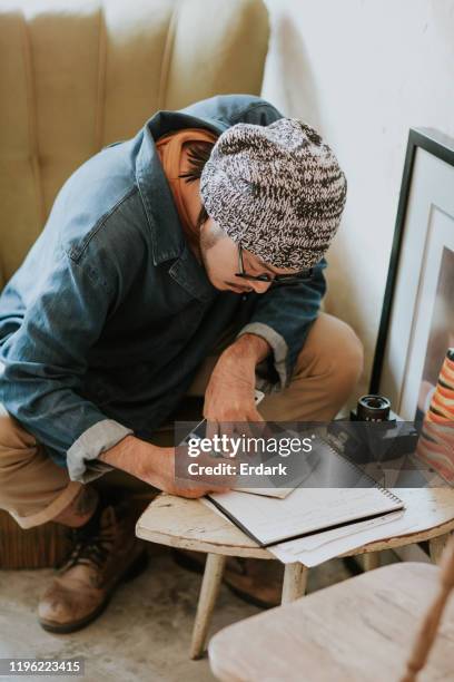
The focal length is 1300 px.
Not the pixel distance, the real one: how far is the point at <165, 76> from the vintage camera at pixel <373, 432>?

0.81m

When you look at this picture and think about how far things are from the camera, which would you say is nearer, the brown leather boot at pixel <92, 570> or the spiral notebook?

The spiral notebook

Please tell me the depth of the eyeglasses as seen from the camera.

1.93m

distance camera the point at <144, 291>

2.04m

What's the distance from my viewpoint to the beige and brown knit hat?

1.80m

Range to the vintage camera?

1.99m

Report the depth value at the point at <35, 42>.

2.33m

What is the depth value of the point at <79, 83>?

2.36m

